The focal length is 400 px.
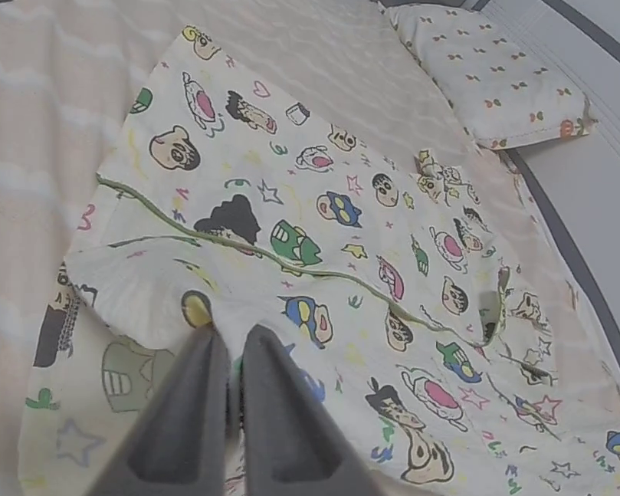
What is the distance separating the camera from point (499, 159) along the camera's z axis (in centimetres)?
95.9

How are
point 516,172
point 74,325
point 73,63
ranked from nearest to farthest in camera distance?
point 74,325 < point 73,63 < point 516,172

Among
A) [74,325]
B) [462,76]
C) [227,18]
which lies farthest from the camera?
[462,76]

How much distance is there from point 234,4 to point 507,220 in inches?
25.93

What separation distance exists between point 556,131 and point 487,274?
2.219ft

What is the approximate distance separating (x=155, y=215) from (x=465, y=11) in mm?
1383

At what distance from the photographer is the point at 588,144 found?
0.95 m

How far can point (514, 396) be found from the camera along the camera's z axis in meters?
0.36

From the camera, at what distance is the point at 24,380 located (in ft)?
0.52

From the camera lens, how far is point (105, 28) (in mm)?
285

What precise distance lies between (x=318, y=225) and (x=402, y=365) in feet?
0.45

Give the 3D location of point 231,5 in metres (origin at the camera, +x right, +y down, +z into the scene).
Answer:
(-0.106, -0.345, 0.493)

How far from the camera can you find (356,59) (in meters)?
0.71

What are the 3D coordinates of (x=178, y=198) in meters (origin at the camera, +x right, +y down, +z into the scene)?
(-0.089, -0.031, 0.263)

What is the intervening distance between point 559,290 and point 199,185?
74.6 cm

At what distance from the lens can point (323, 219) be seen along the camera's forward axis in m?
0.37

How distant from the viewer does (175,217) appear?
25.4cm

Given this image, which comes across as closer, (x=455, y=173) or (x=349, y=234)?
(x=349, y=234)

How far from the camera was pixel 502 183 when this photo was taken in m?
0.88

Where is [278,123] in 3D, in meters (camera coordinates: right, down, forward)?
(-0.031, -0.127, 0.398)

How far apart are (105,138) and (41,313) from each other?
0.427 feet

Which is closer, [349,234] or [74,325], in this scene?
[74,325]

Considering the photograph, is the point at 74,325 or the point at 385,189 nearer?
the point at 74,325
